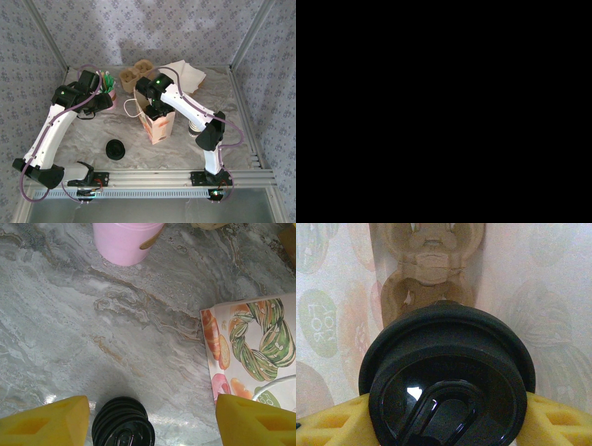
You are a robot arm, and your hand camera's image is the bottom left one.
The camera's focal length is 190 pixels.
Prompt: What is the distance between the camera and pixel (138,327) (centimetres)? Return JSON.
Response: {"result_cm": 36.5}

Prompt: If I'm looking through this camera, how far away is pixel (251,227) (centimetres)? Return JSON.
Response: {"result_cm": 40.6}

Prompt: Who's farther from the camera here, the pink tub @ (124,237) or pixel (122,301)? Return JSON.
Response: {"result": "pixel (122,301)"}

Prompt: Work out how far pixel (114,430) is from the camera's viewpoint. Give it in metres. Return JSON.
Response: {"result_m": 0.266}

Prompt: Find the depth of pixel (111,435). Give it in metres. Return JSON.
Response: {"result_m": 0.280}

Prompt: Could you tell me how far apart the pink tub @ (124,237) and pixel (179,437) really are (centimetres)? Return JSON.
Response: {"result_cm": 36.9}

